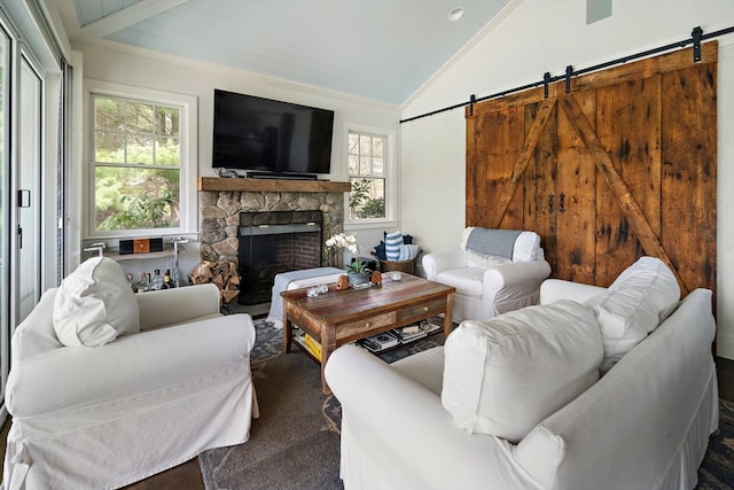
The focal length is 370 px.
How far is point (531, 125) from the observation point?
393cm

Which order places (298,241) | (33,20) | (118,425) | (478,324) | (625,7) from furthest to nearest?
(298,241)
(625,7)
(33,20)
(118,425)
(478,324)

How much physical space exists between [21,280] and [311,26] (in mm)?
3154

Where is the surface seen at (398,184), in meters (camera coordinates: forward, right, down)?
(5.57, 0.48, -0.92)

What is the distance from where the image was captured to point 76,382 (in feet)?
4.44

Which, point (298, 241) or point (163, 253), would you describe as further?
point (298, 241)

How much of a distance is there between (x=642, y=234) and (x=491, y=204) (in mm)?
1523

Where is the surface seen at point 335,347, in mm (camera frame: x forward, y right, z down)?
(2234, -192, 621)

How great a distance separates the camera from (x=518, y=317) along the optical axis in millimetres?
1041

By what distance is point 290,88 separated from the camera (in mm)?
4418

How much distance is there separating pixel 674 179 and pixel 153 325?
13.2 feet

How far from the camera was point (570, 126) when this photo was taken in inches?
143

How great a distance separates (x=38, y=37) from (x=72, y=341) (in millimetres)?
2050

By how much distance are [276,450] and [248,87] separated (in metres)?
3.74

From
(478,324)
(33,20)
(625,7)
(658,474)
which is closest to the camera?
(478,324)

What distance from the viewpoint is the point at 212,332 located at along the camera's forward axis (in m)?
1.64

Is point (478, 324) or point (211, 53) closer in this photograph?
point (478, 324)

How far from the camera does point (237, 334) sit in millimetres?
1692

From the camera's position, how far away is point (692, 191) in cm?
293

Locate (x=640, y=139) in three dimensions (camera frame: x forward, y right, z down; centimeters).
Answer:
(320, 238, -92)

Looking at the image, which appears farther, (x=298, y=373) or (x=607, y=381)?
(x=298, y=373)

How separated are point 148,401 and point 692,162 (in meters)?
4.00

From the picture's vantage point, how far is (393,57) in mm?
4340
